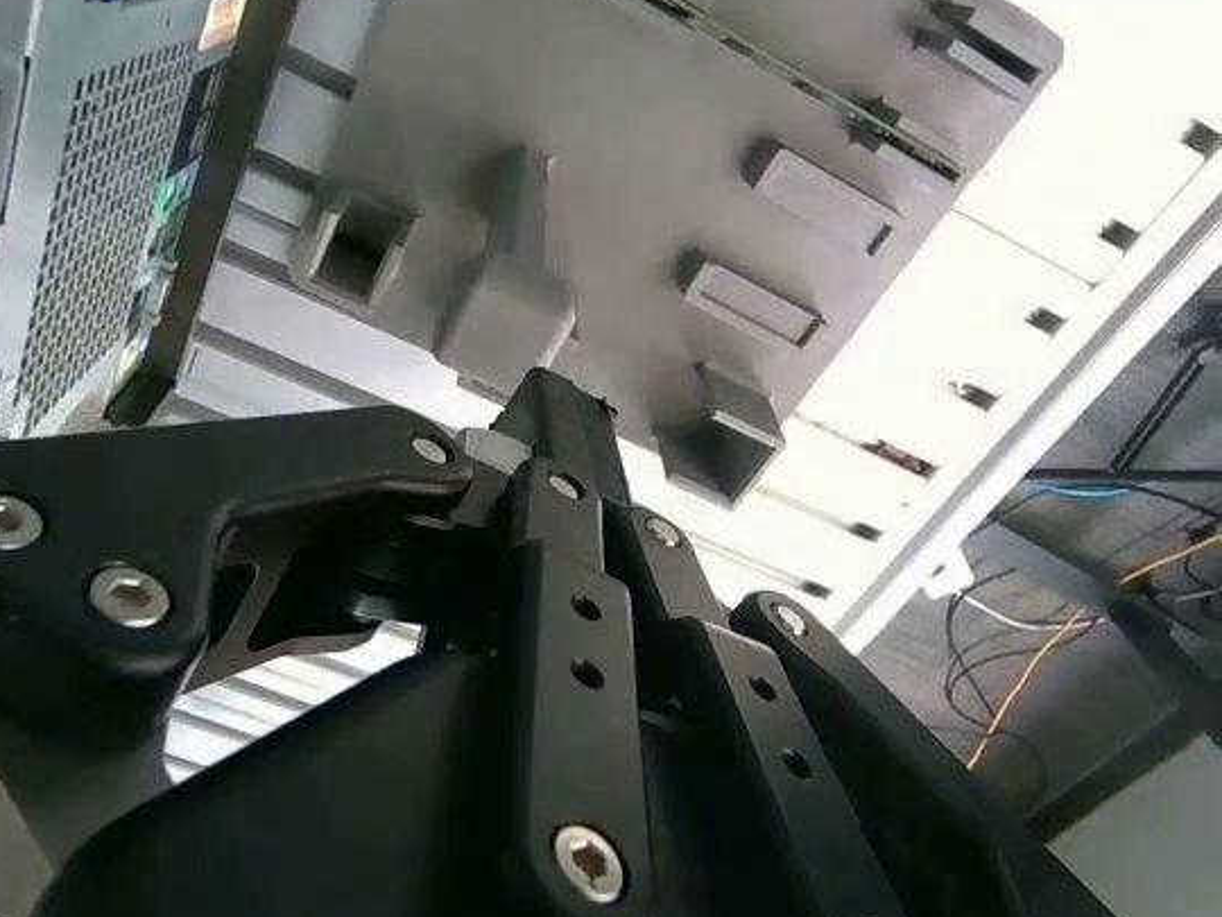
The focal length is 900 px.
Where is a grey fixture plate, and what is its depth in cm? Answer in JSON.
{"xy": [494, 55], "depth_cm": 31.4}
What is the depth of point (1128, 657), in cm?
152.7
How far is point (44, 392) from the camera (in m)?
0.261
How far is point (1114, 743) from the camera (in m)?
1.651
